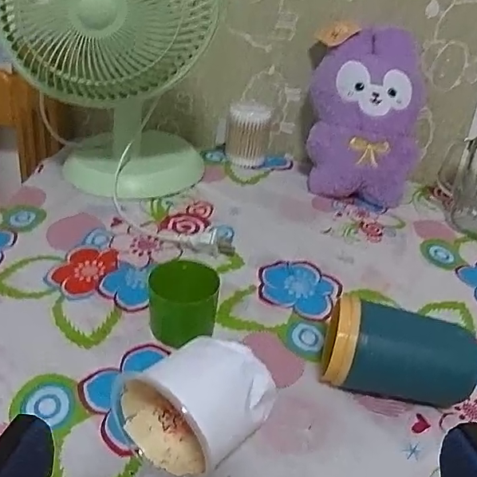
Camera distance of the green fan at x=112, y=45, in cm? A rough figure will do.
39 centimetres

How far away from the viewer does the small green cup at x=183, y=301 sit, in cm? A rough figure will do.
37 centimetres

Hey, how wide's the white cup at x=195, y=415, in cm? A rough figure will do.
6 centimetres

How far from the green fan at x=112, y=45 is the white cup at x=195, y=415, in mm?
330 millimetres

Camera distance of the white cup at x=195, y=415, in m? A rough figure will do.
0.24 metres

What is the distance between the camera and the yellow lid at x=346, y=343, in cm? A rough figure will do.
31 centimetres

